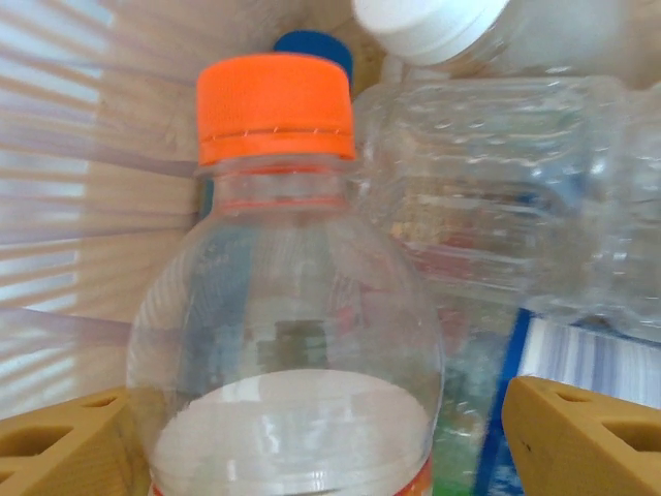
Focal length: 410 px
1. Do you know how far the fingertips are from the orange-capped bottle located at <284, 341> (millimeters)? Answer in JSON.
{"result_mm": 31}
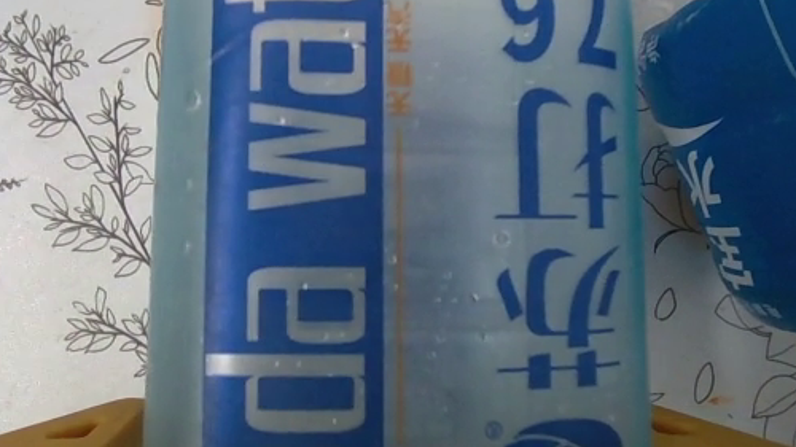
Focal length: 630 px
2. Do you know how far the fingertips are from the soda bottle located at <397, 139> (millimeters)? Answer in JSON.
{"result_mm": 55}
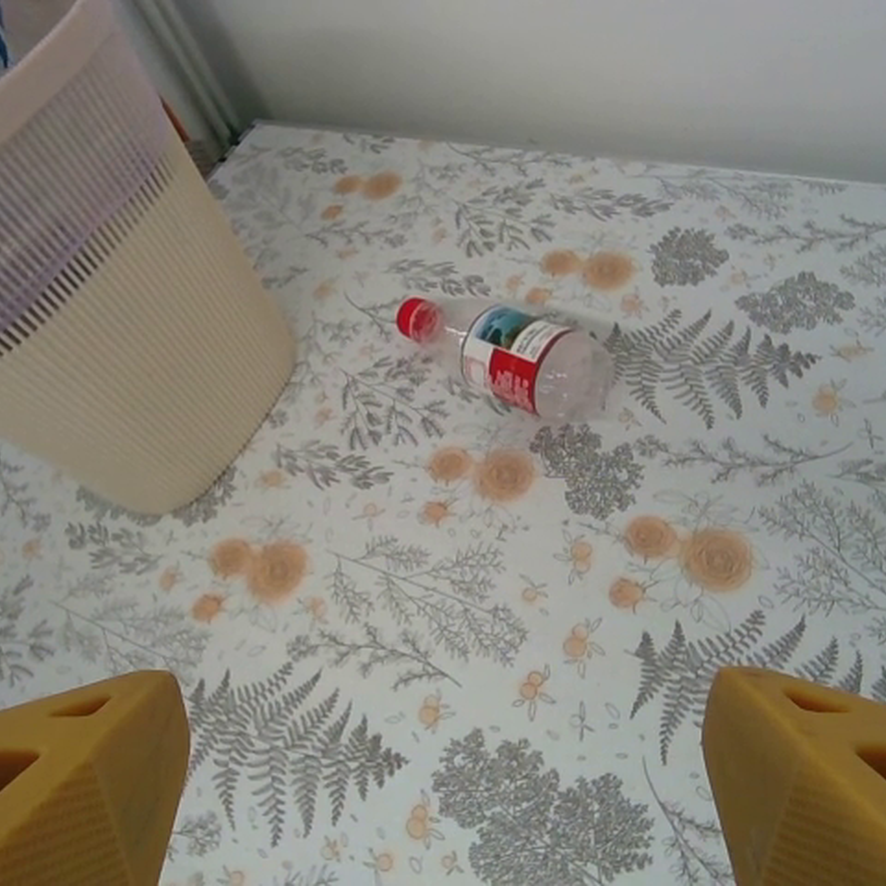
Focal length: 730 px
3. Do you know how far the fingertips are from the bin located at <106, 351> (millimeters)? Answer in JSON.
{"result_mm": 414}
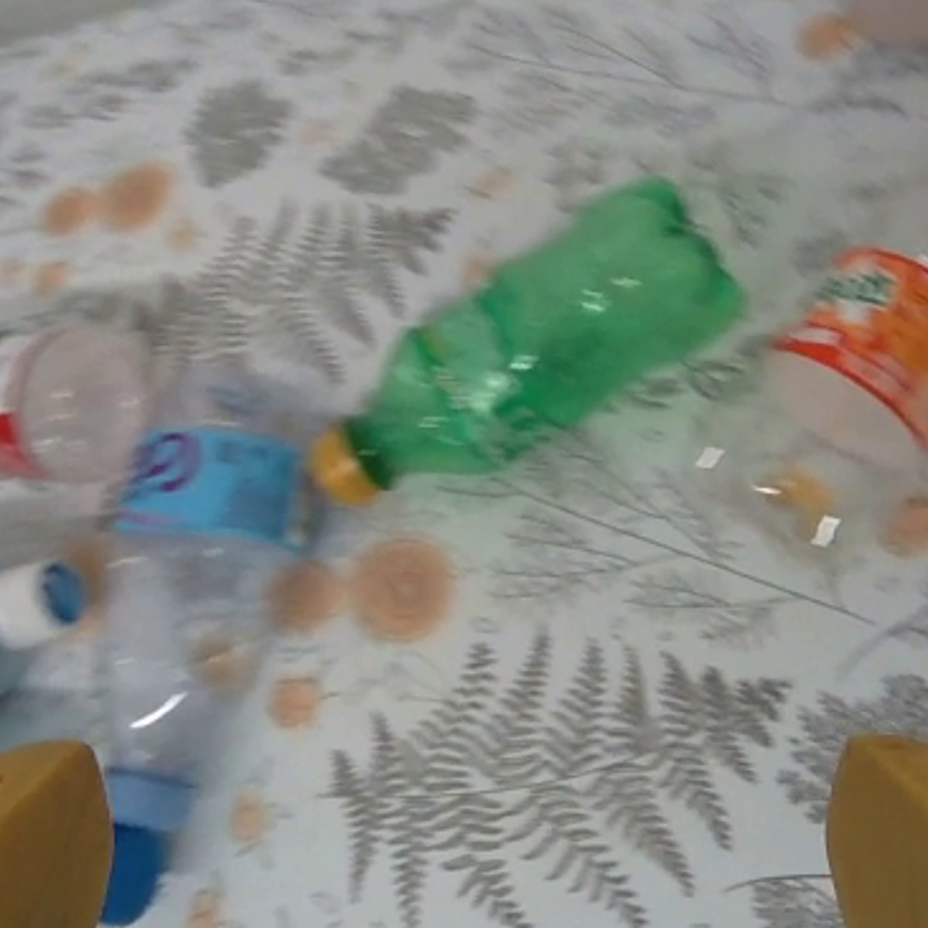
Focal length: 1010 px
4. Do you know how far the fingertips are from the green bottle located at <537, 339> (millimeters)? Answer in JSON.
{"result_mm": 240}
